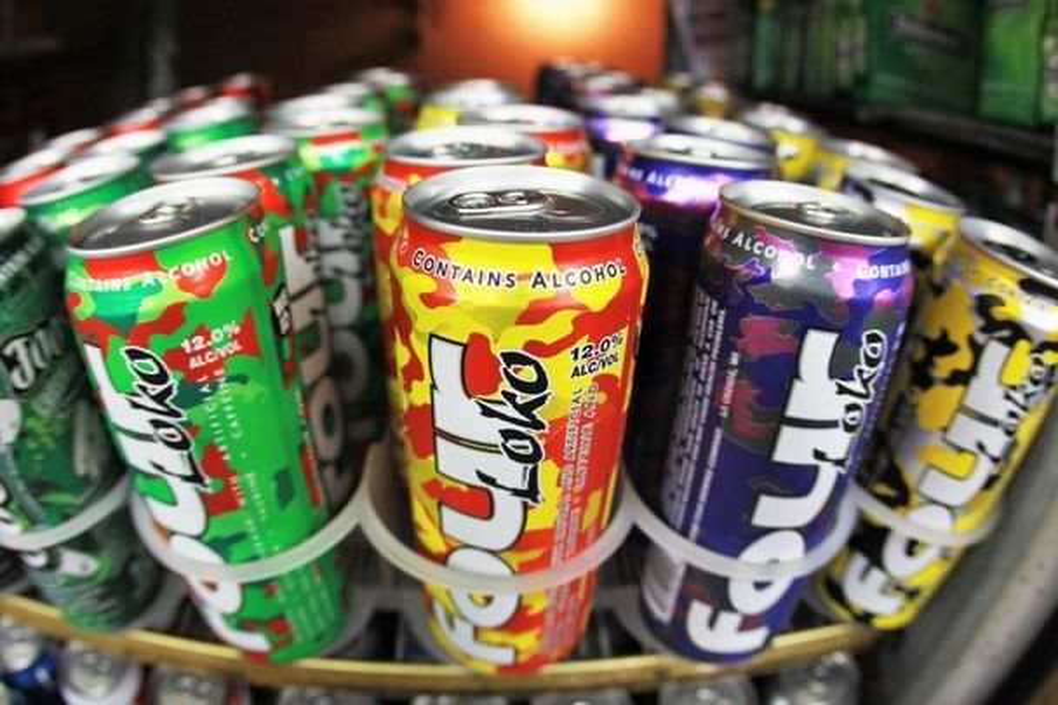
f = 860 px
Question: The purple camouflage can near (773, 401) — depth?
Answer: 299 millimetres

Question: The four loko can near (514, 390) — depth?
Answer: 273 millimetres

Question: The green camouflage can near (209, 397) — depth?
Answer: 292 millimetres

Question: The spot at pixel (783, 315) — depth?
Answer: 286 millimetres

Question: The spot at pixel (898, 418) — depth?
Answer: 352 millimetres

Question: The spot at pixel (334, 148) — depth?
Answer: 386 millimetres

